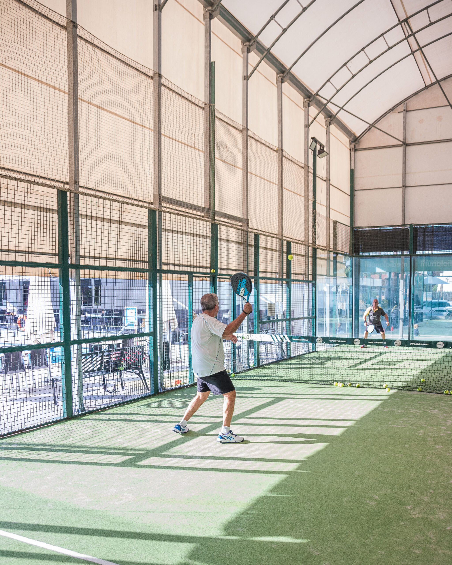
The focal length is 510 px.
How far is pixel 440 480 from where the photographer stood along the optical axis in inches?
173

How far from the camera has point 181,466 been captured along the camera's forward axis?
15.7 feet

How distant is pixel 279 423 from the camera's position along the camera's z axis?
6.38 m

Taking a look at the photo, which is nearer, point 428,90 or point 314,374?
point 314,374

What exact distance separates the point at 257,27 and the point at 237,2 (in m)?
1.02

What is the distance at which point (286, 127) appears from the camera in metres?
13.5

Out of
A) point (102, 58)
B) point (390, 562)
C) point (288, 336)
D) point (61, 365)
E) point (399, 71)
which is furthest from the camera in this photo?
point (399, 71)

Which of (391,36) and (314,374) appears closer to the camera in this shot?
(314,374)

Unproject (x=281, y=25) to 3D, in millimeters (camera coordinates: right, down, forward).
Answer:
(1241, -5804, 11461)

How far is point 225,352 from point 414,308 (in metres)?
9.42

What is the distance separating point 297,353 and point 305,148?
5889 mm

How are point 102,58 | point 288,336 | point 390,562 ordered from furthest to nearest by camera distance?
point 288,336 > point 102,58 > point 390,562

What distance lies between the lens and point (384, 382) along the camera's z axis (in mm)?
9242

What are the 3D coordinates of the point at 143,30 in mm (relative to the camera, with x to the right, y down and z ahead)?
(-1379, -4205, 8484)

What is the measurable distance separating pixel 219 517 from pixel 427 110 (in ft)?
55.1

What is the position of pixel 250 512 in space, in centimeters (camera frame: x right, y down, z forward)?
(18, 171, 379)

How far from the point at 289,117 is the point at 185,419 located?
10.1m

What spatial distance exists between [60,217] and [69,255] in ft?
1.75

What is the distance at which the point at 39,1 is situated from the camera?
6531mm

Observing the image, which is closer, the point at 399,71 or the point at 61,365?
the point at 61,365

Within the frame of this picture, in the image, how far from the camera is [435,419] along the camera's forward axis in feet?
21.4

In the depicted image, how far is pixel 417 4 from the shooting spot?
1256 centimetres

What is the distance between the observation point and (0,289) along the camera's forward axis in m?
5.88
